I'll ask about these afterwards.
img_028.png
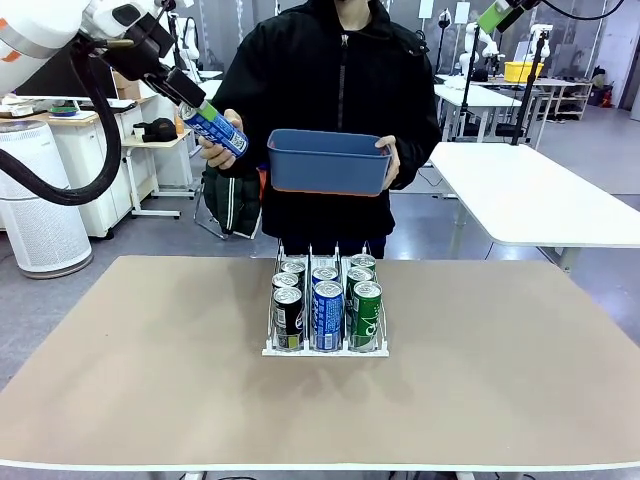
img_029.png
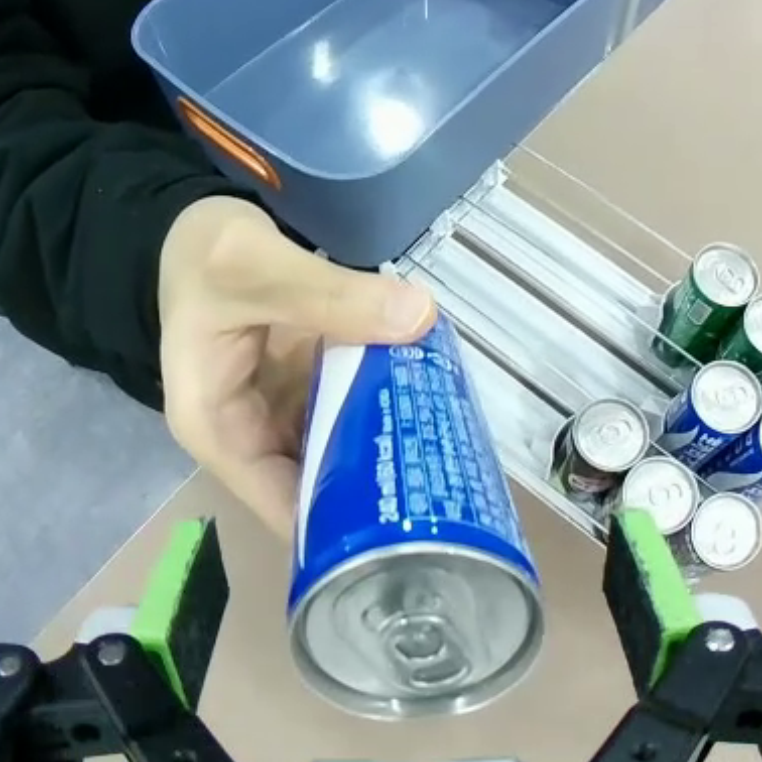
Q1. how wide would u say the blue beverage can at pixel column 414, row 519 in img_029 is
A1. 4.2 cm.

